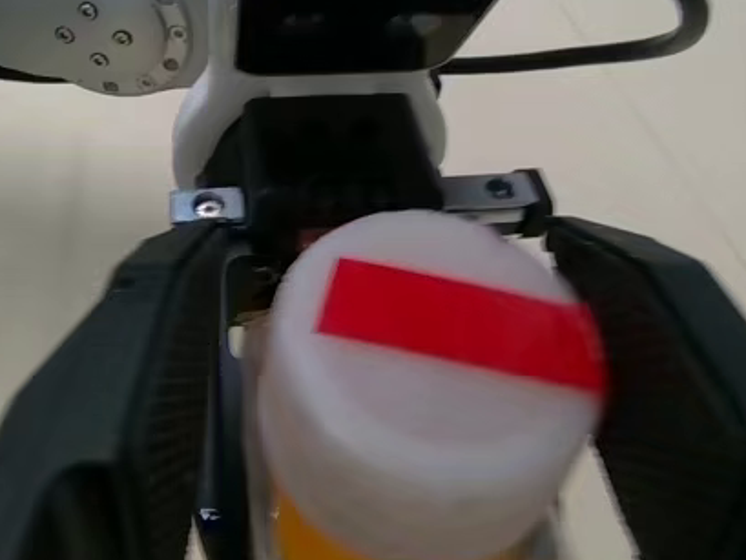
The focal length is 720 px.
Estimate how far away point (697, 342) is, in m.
0.07
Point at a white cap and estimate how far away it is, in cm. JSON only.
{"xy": [427, 409], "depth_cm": 7.6}
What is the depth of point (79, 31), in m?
0.21
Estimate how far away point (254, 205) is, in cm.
12.6
